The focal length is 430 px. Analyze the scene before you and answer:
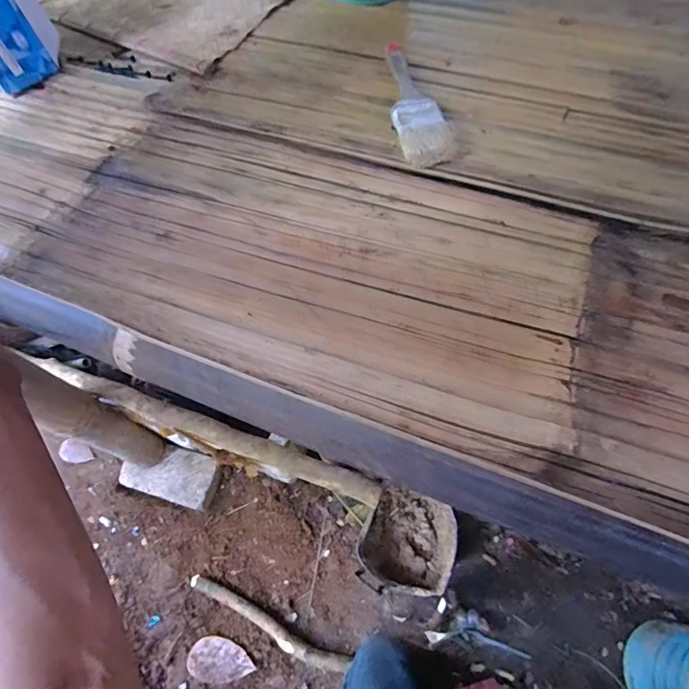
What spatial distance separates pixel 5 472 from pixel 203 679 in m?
0.705

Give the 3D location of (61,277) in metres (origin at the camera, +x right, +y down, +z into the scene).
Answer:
(-0.234, -0.055, 0.355)

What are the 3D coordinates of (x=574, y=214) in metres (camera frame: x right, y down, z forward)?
(0.204, -0.115, 0.380)

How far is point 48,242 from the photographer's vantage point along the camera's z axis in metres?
0.381

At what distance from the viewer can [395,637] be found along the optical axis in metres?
0.809

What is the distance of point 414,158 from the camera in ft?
1.291

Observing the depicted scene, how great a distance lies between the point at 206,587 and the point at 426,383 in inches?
29.78

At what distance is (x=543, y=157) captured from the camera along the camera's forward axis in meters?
0.398

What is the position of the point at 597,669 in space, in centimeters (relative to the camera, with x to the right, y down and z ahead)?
(45.0, 57.8, 76.3)

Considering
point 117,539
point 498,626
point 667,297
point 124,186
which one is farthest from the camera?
point 117,539

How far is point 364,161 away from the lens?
413 millimetres

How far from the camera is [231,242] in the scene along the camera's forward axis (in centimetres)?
37.3

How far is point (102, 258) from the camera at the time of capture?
1.208ft

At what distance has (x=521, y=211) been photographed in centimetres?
38.1

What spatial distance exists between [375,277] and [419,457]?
15.4 cm

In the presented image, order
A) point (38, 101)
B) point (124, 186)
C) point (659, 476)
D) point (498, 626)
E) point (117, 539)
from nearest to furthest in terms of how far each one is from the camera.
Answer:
1. point (659, 476)
2. point (124, 186)
3. point (38, 101)
4. point (498, 626)
5. point (117, 539)

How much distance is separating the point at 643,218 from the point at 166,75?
0.509 m

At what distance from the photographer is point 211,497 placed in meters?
0.943

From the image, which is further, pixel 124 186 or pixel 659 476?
pixel 124 186

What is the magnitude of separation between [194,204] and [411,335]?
236 mm

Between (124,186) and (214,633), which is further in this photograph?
(214,633)

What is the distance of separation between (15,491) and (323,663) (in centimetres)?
69.8

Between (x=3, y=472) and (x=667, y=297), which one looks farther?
(x=667, y=297)
